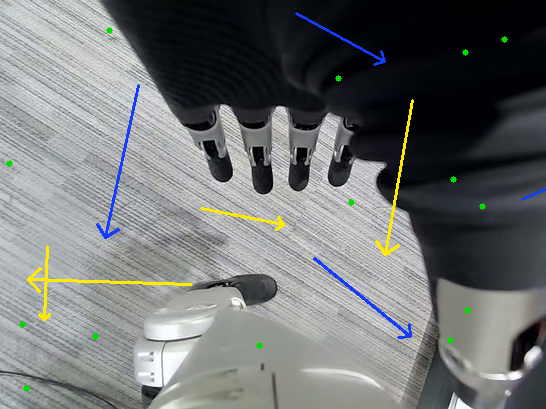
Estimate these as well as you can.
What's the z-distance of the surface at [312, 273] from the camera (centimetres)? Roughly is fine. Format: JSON {"value_cm": 54}
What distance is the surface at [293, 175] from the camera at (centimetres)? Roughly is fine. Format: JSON {"value_cm": 18}
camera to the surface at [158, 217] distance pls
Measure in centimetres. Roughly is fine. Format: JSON {"value_cm": 50}
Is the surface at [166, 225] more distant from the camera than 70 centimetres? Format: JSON {"value": false}
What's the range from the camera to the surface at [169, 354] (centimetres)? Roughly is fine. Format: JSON {"value_cm": 23}
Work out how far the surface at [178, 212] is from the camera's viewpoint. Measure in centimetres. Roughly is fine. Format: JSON {"value_cm": 51}
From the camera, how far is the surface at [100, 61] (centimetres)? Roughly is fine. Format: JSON {"value_cm": 53}
